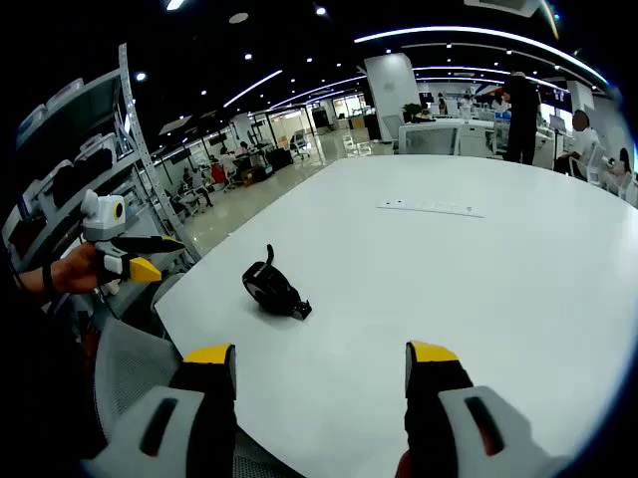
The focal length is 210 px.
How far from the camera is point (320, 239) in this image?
0.510m

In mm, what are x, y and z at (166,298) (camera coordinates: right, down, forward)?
(-451, 150, 477)

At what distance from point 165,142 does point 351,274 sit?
6946mm

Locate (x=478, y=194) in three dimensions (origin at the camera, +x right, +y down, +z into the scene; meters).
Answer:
(0.465, -0.155, 0.486)

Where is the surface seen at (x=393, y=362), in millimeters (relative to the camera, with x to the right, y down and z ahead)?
(90, 148, 227)

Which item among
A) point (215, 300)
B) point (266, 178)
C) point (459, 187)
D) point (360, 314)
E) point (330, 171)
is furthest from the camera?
point (266, 178)

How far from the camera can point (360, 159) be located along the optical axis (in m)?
1.067

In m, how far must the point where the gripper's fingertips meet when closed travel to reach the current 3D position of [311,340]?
0.182

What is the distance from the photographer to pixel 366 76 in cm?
455.4

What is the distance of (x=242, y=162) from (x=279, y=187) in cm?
192.8

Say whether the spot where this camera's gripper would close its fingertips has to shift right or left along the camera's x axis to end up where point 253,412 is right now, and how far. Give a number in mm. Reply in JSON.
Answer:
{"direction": "left", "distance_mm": 96}

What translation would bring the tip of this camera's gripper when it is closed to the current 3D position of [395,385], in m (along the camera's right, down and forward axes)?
(0.083, 0.105, 0.075)

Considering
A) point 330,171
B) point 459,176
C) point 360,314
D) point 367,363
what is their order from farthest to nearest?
point 330,171
point 459,176
point 360,314
point 367,363

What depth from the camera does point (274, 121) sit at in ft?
17.406

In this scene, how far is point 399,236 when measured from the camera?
43.4cm

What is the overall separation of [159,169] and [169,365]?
6.444m

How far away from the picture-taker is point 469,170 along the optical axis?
64.4 cm

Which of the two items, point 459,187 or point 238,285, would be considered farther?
point 459,187

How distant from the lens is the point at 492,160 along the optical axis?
0.692 metres

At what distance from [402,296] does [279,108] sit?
648.6 centimetres

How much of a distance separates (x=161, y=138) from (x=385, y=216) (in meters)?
6.708

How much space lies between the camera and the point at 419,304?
28.7 centimetres

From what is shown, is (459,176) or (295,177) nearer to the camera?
(459,176)

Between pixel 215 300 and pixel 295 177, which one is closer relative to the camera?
pixel 215 300

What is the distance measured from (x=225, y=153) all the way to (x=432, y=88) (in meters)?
6.267

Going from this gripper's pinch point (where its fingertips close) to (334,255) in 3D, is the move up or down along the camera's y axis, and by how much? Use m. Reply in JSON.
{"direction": "up", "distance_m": 0.043}

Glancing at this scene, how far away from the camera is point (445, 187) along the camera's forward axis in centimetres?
56.9
